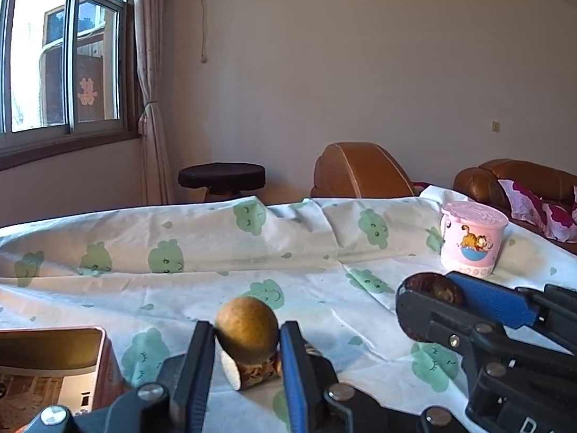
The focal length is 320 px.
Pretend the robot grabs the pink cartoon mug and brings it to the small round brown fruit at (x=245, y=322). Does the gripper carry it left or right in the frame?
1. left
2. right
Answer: 1
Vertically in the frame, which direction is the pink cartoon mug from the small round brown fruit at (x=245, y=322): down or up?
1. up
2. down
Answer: 1
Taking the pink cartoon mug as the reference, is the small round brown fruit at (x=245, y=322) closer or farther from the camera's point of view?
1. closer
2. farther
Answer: 1
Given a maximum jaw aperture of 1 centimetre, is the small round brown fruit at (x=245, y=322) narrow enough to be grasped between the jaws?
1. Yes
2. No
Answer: 2
